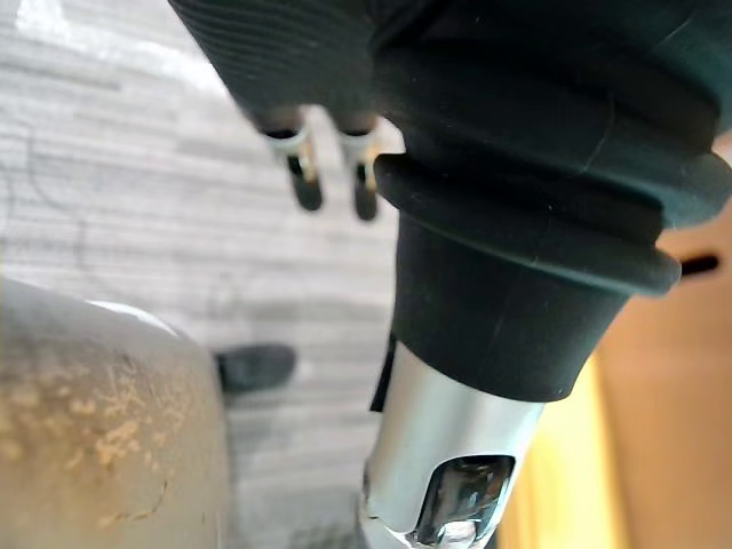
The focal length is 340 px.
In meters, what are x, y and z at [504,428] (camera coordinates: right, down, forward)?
(0.028, 0.031, 0.074)

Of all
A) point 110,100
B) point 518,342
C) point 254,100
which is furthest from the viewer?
point 110,100

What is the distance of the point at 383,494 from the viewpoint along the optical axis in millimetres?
87

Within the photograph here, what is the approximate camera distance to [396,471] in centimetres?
8.4

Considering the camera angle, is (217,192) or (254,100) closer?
(254,100)

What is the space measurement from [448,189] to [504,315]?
0.026 metres

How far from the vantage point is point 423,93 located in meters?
0.056

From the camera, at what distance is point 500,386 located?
71 mm

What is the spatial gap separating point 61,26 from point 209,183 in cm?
32.2

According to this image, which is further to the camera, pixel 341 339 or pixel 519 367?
pixel 341 339

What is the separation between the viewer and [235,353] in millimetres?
509

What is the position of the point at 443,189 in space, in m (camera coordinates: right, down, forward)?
(0.012, -0.017, 0.062)

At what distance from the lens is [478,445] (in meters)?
0.076

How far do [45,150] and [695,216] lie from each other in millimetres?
679

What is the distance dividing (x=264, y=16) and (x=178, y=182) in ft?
1.812

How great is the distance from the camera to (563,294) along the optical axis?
0.062 meters

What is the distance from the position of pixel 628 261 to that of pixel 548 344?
2.0cm

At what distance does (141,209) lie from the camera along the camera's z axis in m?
0.501

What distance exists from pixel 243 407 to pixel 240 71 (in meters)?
0.504

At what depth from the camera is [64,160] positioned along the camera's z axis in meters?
0.477

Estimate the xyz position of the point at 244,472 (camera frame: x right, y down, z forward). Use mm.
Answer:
(-185, 263, 483)

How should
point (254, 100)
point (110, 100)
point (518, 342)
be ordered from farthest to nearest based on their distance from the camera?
point (110, 100) > point (254, 100) > point (518, 342)

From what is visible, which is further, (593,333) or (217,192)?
(217,192)
